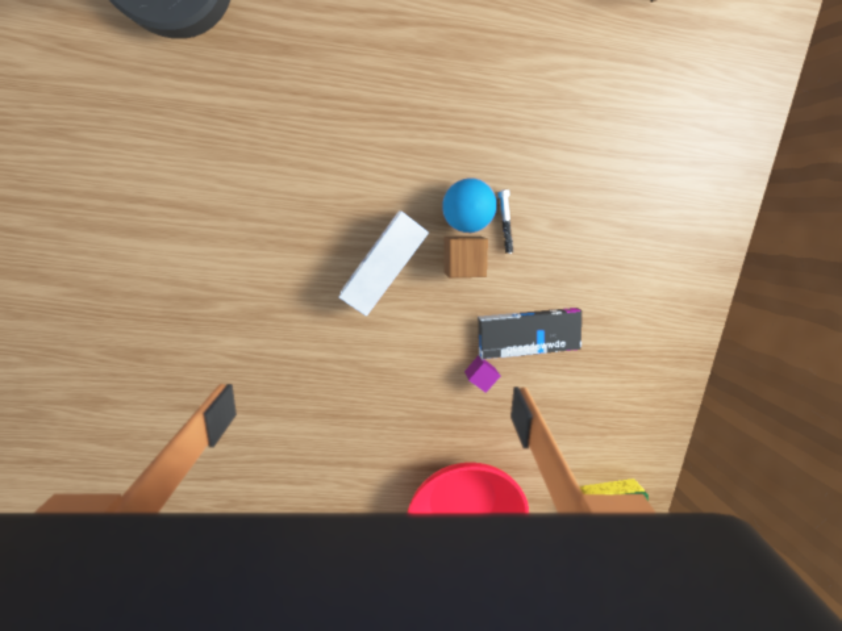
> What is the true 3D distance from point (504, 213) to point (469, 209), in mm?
49
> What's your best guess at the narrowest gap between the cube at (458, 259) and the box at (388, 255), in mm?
18
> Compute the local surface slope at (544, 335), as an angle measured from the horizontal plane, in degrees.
0
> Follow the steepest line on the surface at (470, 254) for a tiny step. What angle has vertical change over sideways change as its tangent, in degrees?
0
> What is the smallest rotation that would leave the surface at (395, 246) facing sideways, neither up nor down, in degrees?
90
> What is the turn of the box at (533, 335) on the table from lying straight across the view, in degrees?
4
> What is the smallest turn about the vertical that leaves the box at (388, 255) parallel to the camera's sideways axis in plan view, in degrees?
53
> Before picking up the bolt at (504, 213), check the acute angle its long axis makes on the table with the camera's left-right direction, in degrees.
80
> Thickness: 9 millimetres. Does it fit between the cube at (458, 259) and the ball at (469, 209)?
No.
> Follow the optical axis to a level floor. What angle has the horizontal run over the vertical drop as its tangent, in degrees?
16
